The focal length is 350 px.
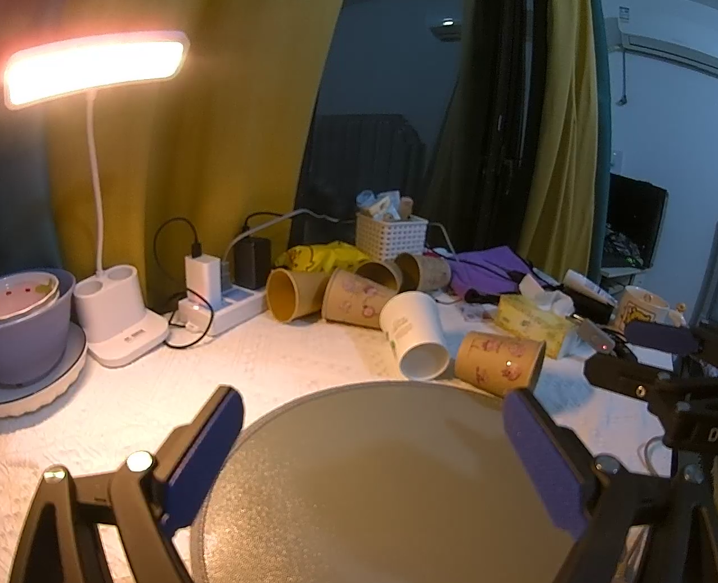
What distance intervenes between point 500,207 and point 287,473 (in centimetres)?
115.6

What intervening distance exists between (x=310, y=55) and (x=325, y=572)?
55.0cm

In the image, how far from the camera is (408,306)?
1.237 ft

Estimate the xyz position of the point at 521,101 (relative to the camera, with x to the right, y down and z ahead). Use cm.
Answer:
(57.5, -68.5, 99.5)

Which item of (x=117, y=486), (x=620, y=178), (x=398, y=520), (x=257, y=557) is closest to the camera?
(x=117, y=486)

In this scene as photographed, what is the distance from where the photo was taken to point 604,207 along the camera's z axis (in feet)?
3.30

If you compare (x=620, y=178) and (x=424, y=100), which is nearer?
(x=424, y=100)

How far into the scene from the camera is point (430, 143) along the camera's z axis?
1078mm

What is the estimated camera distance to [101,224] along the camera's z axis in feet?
0.95

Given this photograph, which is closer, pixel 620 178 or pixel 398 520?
pixel 398 520

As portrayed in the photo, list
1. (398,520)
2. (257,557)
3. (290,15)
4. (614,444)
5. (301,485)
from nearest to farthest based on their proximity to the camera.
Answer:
(257,557) < (398,520) < (301,485) < (614,444) < (290,15)

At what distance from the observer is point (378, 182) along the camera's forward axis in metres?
0.97

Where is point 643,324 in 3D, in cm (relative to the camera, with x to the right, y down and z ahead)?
(19.9, 2.2, 18.1)

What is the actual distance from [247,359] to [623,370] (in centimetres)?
34.1

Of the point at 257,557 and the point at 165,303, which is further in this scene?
the point at 165,303

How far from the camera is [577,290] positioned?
0.55 meters

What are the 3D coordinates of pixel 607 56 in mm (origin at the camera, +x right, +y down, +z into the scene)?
(958, -933, 838)

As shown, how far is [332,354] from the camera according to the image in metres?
0.39

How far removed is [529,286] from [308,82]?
1.406 ft

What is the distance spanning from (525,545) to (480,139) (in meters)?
1.23

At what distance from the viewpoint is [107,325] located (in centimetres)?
31.5

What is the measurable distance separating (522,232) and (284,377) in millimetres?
1062

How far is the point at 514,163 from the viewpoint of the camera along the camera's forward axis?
1062mm
